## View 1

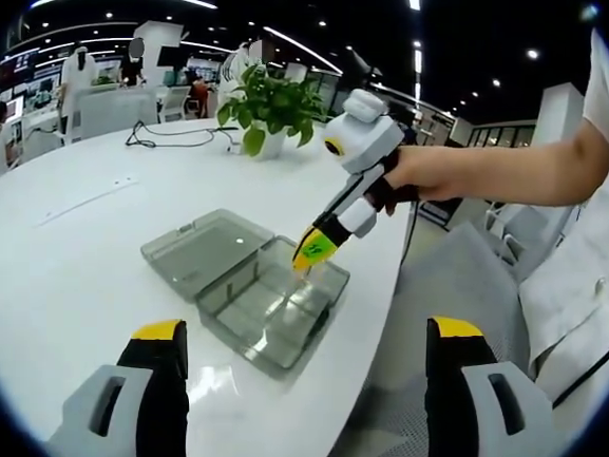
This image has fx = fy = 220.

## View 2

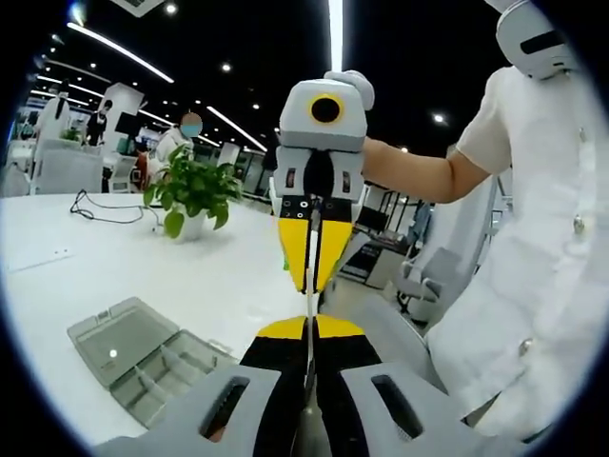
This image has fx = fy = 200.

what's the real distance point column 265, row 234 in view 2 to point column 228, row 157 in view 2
Approximately 459.1 centimetres
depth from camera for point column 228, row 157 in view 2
Approximately 481.6 centimetres
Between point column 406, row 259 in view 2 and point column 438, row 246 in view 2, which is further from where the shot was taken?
Point column 406, row 259 in view 2
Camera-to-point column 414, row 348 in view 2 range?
Approximately 19.0 centimetres
